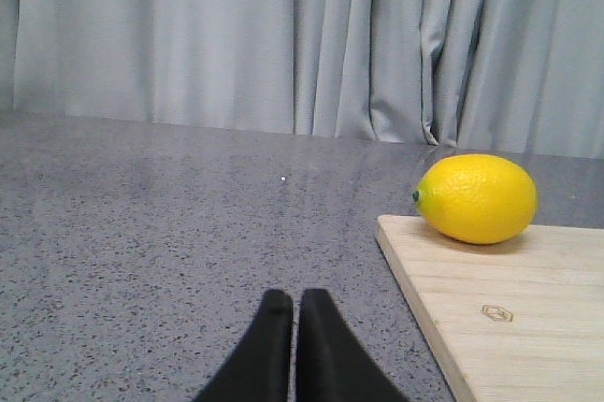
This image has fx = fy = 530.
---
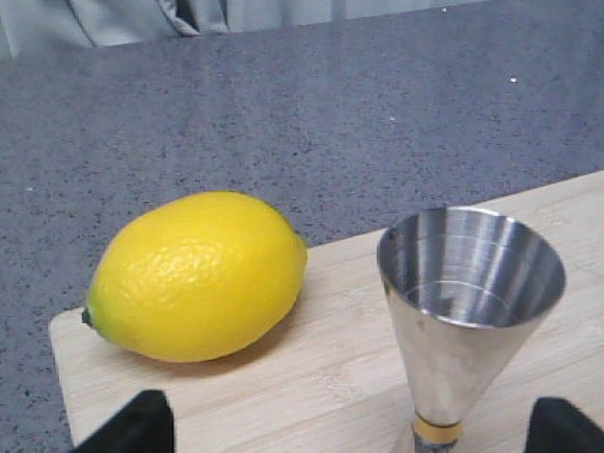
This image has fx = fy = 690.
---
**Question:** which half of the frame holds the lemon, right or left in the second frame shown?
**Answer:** Left.

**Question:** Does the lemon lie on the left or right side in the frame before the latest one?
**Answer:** Right.

